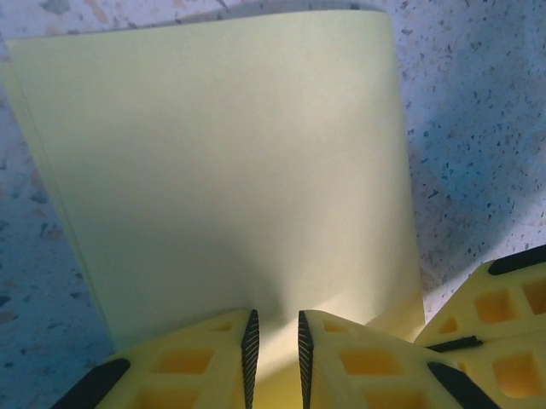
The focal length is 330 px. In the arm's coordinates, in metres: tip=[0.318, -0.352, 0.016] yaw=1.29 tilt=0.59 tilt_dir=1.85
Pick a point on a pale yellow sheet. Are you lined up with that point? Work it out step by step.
Pale yellow sheet: pixel (223, 159)
Where the gripper would land: (270, 319)
Error right in the picture ≈ -0.014 m
Error up in the picture ≈ 0.046 m
Picture right, in the arm's axes = (cos(yaw), sin(yaw)) = (cos(1.29), sin(1.29)) = (0.277, 0.961)
Picture up, in the arm's axes = (-sin(yaw), cos(yaw)) = (-0.961, 0.277)
Move = error right × picture right + error up × picture up = -0.014 × (0.277, 0.961) + 0.046 × (-0.961, 0.277) = (-0.048, -0.001) m
Target = tip + move = (0.318, -0.352) + (-0.048, -0.001) = (0.270, -0.353) m
Length of the move = √((-0.048)² + (-0.001)²) = 0.048 m
Lined up (within 0.02 m)? 0.048 ≥ 0.02, so no
